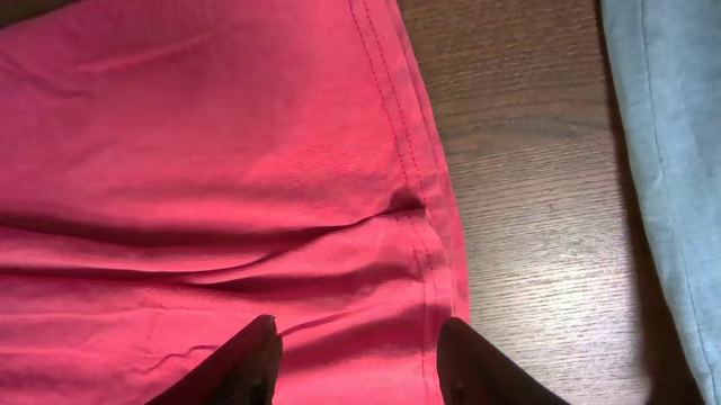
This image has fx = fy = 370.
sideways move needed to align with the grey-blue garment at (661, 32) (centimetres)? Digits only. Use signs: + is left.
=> -12.3
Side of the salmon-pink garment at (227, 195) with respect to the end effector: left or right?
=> left
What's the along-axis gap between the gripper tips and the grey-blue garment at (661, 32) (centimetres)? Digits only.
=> 9.1
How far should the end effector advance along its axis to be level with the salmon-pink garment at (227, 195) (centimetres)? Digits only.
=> 10.0
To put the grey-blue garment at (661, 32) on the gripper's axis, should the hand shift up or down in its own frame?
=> up
